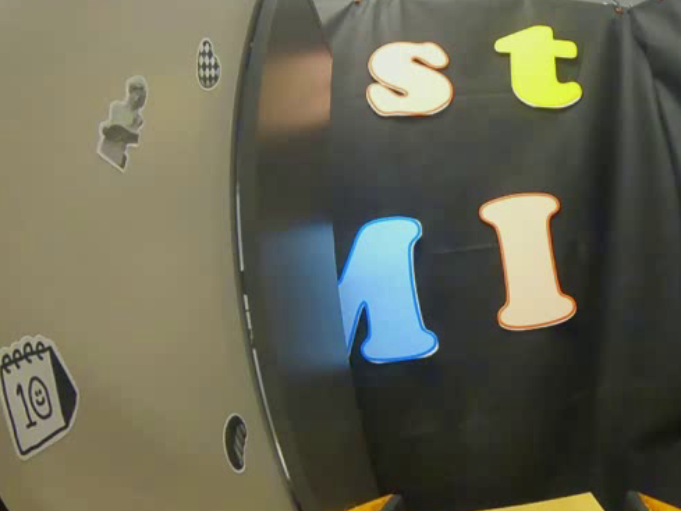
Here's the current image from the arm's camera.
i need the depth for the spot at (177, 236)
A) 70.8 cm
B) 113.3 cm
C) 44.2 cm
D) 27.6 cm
D) 27.6 cm
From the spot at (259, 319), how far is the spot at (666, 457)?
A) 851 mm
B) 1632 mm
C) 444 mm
A) 851 mm
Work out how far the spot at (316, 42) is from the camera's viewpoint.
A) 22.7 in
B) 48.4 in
A) 22.7 in
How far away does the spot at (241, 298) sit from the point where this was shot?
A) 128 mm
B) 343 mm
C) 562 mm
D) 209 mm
B) 343 mm
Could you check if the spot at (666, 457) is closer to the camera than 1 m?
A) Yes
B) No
A) Yes
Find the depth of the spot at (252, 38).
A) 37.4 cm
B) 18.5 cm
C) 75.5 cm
A) 37.4 cm
